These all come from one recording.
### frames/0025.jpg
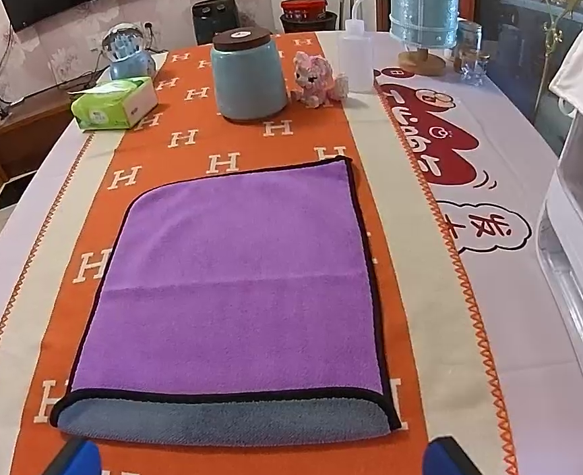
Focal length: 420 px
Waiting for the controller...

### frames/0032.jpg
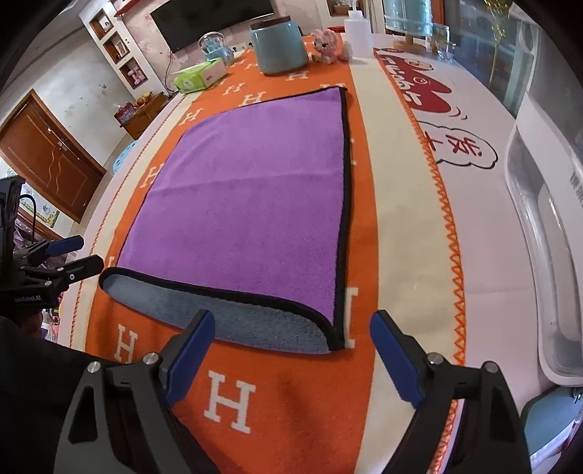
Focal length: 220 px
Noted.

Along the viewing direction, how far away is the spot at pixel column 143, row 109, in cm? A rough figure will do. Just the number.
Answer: 157
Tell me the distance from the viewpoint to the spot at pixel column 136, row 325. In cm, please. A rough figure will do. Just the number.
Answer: 20
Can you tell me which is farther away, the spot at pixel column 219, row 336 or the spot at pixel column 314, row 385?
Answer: spot at pixel column 219, row 336
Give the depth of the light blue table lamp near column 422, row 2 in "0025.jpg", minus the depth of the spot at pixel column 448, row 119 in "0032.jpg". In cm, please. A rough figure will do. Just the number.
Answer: 42
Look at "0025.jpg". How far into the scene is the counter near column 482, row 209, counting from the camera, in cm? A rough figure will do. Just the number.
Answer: 47
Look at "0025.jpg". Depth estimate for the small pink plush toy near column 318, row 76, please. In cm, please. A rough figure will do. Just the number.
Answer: 64
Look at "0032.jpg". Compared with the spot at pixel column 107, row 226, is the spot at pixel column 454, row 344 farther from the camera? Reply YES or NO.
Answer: NO
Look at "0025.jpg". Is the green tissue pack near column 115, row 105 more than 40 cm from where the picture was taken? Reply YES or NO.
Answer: YES
